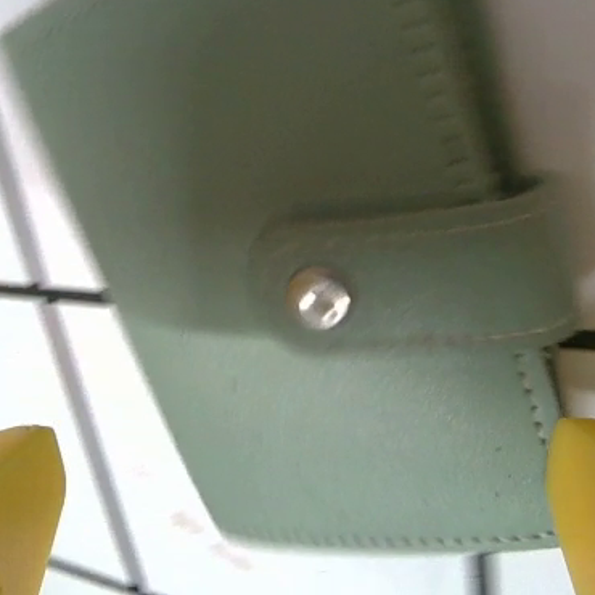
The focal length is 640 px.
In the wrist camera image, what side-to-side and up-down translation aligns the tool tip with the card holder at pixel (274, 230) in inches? 0.2 inches left and 1.1 inches up
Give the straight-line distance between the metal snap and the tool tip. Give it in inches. 0.9 inches
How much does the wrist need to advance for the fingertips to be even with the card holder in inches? 0.7 inches
